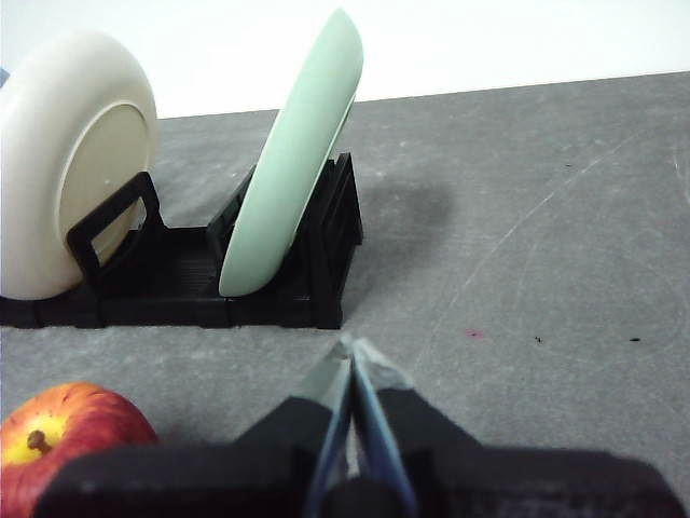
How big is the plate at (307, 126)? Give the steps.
Real size ≈ 17.0 cm
Opposite edges: (233, 295), (352, 23)
Size in the image = √((352 - 233)² + (295 - 23)²) = 297 px
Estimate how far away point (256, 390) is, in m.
0.29
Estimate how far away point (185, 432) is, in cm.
27.0
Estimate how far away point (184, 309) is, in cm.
34.0
